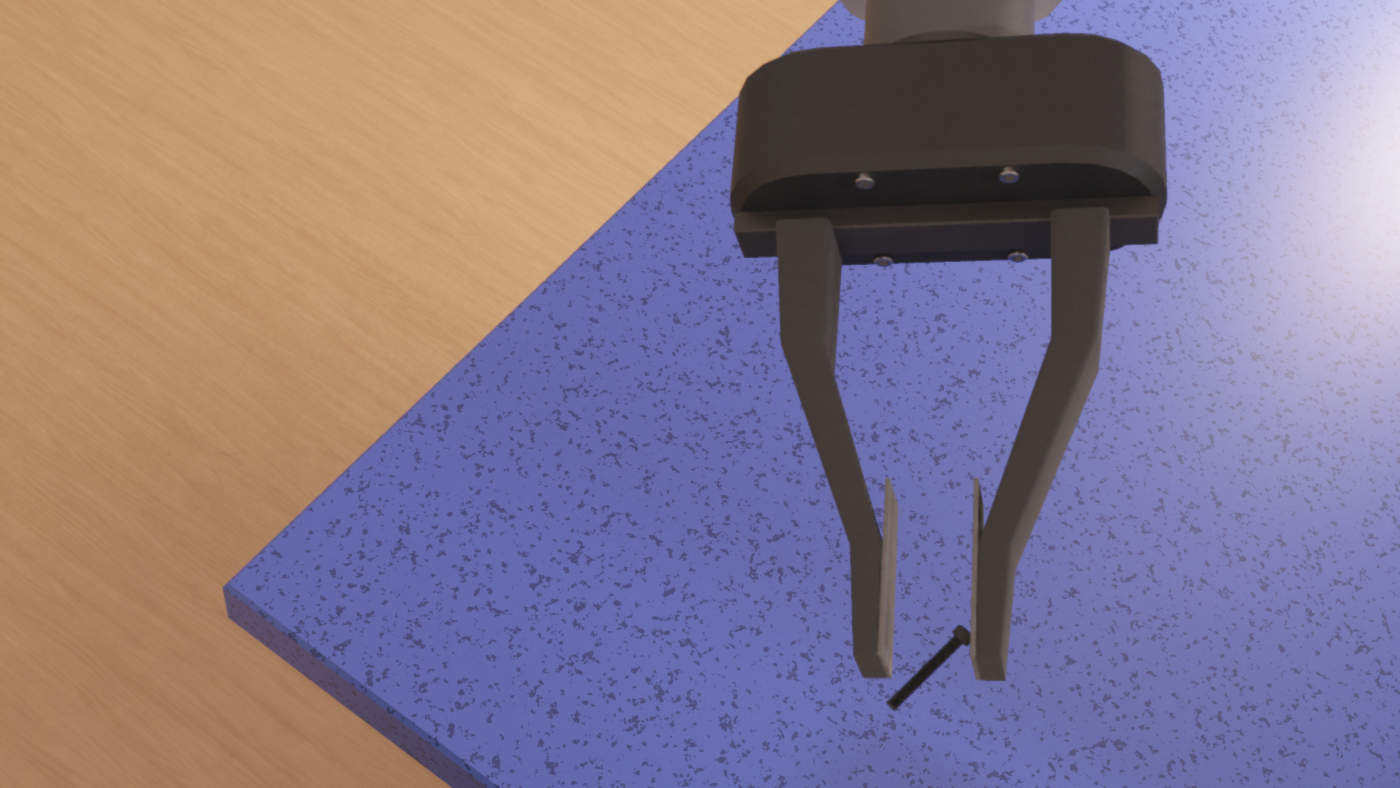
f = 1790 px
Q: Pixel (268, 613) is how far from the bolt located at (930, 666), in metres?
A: Approximately 0.378 m.
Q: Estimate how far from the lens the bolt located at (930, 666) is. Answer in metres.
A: Depth: 0.390 m.
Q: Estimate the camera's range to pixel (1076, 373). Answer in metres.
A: Somewhere near 0.404 m.
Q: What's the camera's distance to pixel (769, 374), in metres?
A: I'd estimate 0.794 m.
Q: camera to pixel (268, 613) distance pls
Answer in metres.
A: Estimated at 0.697 m.
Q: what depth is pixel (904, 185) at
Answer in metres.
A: Around 0.428 m.
